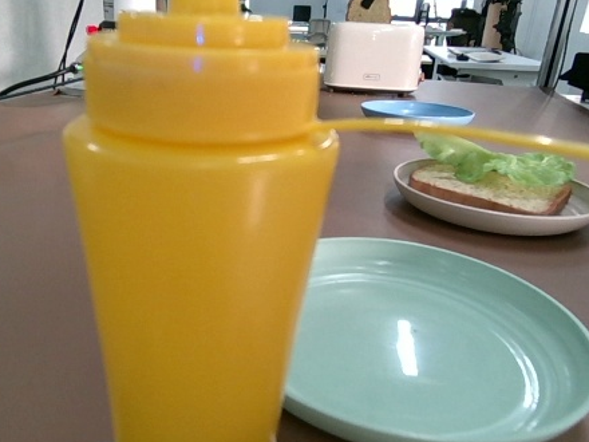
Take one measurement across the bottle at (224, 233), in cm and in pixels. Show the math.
Physical size ≈ 4.1 cm
Endpoints: (85, 255), (321, 219)
Size in the image = √((321 - 85)² + (255 - 219)²) = 239 px
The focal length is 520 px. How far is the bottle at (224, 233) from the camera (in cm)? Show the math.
Depth = focal length × physical size / size in the image = 520 × 4.1 / 239 = 8.9 cm
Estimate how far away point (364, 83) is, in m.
1.26
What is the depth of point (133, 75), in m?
0.07
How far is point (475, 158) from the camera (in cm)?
55.0
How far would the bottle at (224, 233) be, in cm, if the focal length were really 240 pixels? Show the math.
Depth = focal length × physical size / size in the image = 240 × 4.1 / 239 = 4.1 cm
